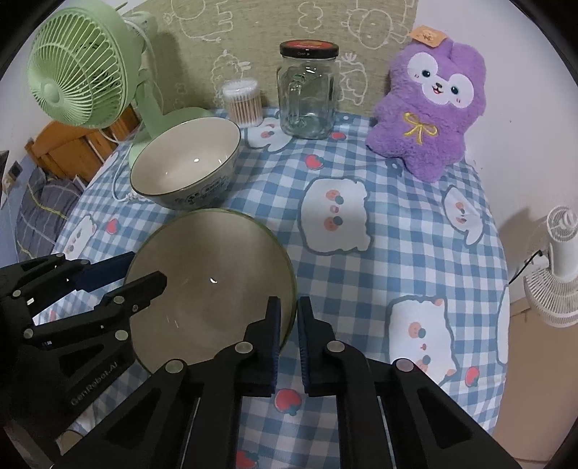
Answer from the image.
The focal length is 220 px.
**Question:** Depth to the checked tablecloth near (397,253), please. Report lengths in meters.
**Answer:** 0.210 m

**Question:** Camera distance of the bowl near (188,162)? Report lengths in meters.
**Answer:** 0.236 m

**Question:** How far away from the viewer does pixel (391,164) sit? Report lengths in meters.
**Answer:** 0.264 m

